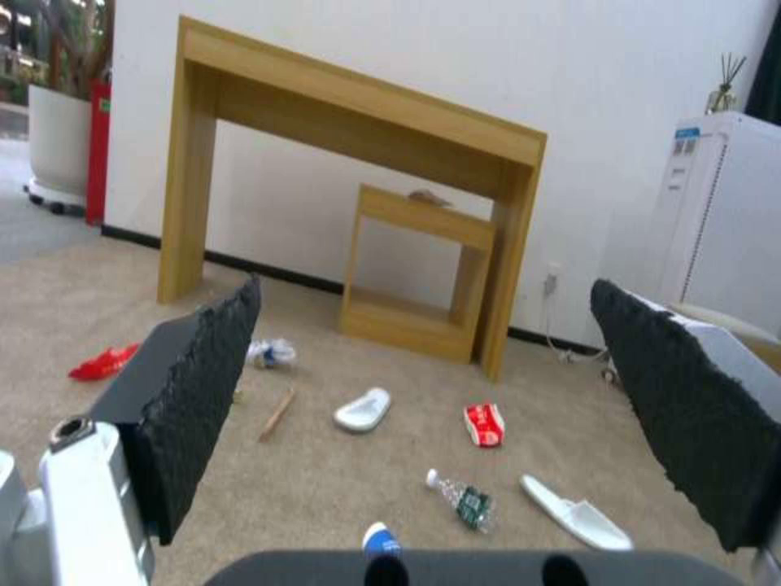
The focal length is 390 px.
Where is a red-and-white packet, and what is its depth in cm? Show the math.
Pixel: (484, 420)
Edge pixels: (481, 404), (489, 446)
Size in pixels = sqrt((489 - 481)^2 + (446 - 404)^2) = 43 px
Real size ≈ 12.7 cm
Distance = focal length * real size / size in pixels = 390 * 12.7 / 43 = 115.2 cm
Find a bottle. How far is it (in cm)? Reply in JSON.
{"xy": [473, 505], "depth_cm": 87.0}
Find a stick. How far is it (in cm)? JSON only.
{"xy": [285, 401], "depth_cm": 109.4}
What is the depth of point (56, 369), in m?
0.981
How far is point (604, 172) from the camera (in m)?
2.194
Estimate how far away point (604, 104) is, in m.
2.130
